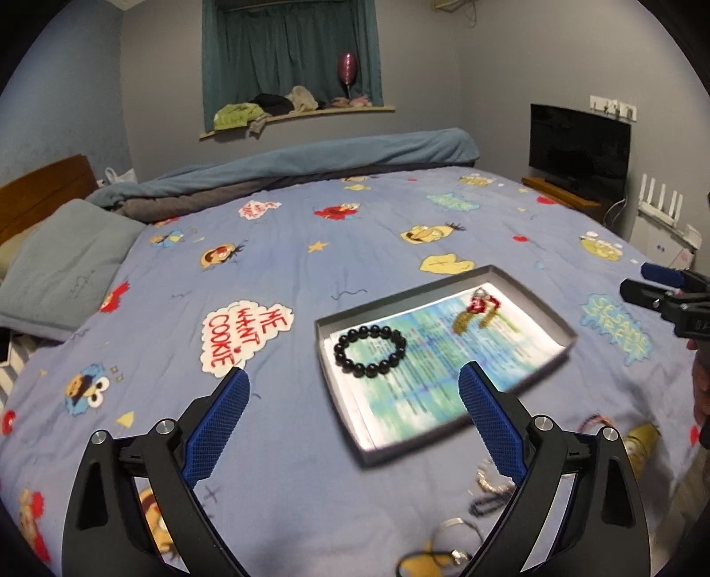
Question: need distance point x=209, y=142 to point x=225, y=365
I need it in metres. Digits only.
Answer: 2.121

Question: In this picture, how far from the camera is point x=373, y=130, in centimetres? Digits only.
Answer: 204.2

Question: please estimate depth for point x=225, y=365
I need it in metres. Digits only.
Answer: 0.330

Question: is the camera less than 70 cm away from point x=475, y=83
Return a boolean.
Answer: False

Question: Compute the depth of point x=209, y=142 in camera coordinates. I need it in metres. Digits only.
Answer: 1.700

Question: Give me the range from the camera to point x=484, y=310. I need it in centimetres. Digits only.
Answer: 36.6

